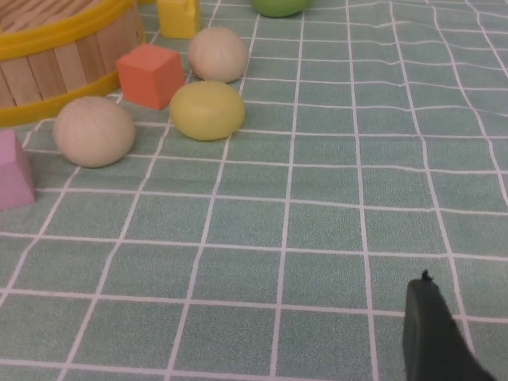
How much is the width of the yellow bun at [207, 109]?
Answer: roughly 55mm
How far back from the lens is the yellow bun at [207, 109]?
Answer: Maybe 341mm.
